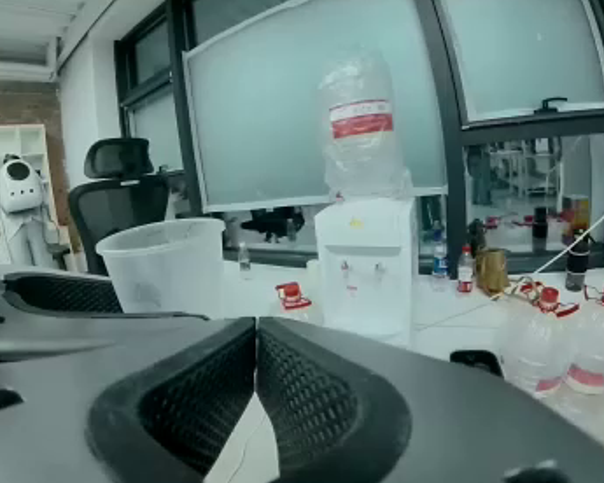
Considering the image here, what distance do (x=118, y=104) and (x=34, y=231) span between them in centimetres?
145.4

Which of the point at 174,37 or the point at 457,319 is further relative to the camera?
the point at 174,37

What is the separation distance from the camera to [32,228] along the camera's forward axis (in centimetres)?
135.5

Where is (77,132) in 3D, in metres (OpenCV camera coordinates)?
(-2.344, -1.081, 2.022)

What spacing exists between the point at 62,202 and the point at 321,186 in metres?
2.93

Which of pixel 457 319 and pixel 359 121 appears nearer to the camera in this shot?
pixel 359 121

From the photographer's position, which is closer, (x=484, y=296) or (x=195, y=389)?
(x=195, y=389)

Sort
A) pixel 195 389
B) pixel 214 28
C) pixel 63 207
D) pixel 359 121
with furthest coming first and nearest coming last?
pixel 63 207
pixel 214 28
pixel 359 121
pixel 195 389

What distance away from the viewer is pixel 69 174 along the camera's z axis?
2311 mm

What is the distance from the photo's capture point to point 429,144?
1192 mm

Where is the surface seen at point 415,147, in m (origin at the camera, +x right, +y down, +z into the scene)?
(0.575, -0.446, 1.226)

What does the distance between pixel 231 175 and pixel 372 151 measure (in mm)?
1219

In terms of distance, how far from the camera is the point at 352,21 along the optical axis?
1.11m

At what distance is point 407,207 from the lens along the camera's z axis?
79.0cm

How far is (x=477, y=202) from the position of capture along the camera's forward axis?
4.092 feet

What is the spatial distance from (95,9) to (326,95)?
8.373ft

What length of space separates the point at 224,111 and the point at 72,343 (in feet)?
6.05

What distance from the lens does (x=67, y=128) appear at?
2127 mm

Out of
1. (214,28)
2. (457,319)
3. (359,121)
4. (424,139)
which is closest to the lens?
(359,121)

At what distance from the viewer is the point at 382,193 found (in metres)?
0.83

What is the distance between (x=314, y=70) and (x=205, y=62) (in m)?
0.88

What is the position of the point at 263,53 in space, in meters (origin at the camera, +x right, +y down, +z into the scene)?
(-0.213, -1.154, 1.361)

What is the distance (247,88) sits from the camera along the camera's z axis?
1.48m
